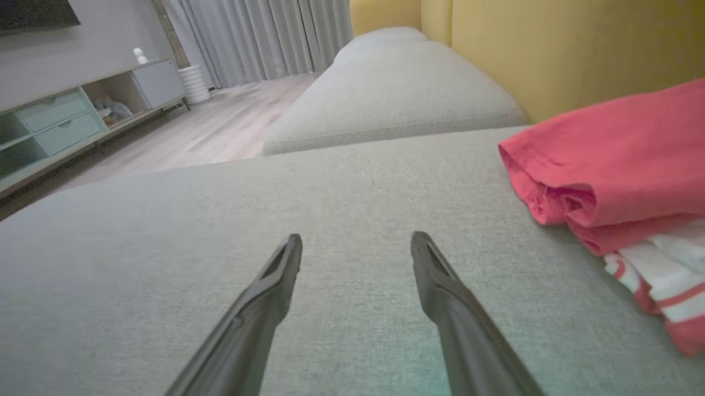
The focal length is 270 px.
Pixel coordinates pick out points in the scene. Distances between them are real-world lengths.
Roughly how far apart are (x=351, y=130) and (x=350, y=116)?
39mm

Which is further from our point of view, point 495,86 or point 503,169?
point 495,86

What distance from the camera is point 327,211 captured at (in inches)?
9.24

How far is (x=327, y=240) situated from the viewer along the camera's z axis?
0.205 m

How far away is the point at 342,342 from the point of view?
0.145 m

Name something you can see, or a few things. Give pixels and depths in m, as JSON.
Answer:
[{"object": "backrest", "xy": [551, 55], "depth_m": 0.449}]

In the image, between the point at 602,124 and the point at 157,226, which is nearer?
the point at 602,124

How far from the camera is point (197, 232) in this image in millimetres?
243

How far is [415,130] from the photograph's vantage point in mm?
507

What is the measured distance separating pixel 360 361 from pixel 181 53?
141.91 inches

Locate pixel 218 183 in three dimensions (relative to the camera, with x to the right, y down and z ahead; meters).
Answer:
(-0.163, -0.044, 0.328)

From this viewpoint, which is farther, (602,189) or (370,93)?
(370,93)

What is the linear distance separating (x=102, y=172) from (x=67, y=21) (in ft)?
4.088

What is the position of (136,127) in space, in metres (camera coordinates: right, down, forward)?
(-2.048, -0.871, 2.511)

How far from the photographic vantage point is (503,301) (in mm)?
147

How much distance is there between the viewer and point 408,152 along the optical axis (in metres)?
0.313

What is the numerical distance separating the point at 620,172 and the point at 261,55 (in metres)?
3.884

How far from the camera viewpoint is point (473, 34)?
0.888 meters
